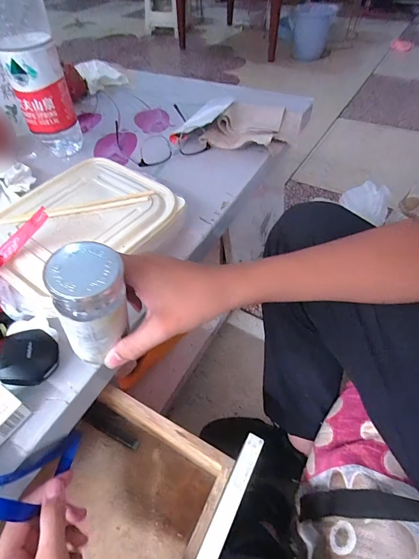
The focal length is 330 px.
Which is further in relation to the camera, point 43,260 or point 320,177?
point 320,177

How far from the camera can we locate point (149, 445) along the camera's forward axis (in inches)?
16.82

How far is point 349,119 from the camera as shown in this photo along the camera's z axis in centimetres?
164.2

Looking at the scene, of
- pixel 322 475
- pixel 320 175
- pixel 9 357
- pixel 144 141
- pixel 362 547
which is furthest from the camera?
pixel 320 175

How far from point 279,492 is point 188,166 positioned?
585 millimetres

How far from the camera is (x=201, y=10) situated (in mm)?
2301

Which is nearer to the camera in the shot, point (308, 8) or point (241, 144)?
point (241, 144)

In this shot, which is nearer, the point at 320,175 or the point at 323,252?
the point at 323,252

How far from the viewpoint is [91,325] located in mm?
250

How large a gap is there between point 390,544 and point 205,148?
594mm

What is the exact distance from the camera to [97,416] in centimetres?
43.9

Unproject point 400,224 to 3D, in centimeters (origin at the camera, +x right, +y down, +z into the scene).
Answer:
(18.0, -5.2, 32.5)

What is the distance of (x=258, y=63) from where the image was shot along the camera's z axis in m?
2.110

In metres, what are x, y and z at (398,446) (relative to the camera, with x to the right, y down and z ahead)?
(0.216, 0.191, 0.387)

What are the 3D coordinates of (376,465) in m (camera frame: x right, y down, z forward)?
(0.199, 0.223, 0.403)

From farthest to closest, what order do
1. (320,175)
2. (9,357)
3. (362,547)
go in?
(320,175)
(362,547)
(9,357)

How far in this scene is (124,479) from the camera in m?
0.399

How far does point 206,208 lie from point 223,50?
2011mm

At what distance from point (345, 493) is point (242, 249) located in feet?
1.698

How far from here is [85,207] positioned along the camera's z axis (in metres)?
0.420

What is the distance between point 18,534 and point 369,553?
0.343m

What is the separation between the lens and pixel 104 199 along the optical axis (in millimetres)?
430

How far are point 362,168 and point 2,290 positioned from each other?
156.3 centimetres
